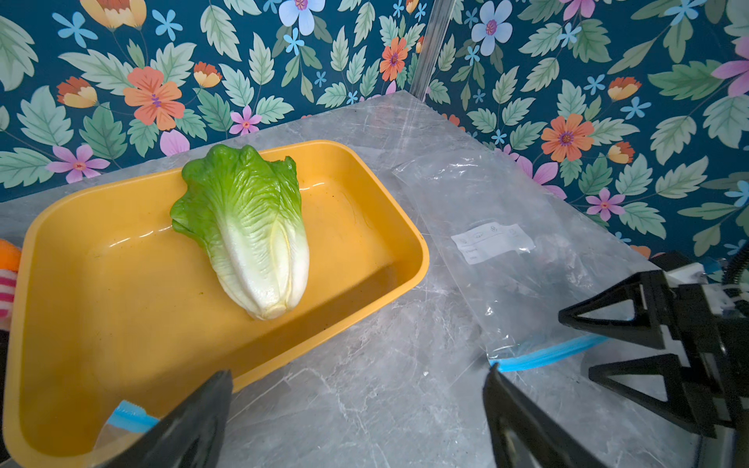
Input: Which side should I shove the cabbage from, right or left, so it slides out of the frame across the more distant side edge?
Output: left
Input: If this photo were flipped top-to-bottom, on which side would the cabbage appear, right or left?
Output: left
